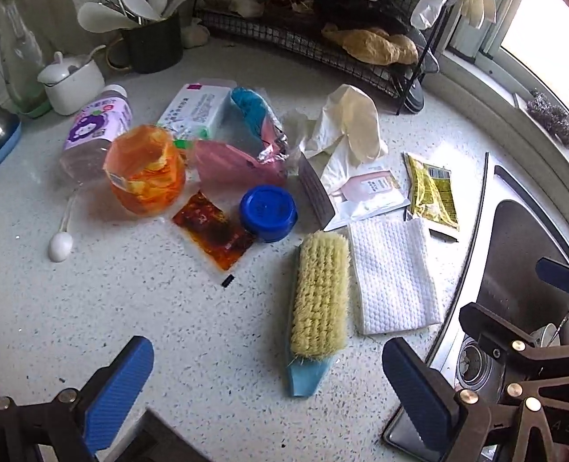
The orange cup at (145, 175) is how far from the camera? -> About 17.6 cm.
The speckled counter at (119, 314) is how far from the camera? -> About 17.2 cm.
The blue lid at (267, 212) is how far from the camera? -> About 20.5 cm.
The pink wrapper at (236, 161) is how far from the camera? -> About 20.7 cm.
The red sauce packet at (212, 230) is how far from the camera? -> About 20.7 cm.
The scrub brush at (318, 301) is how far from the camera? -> About 16.9 cm.
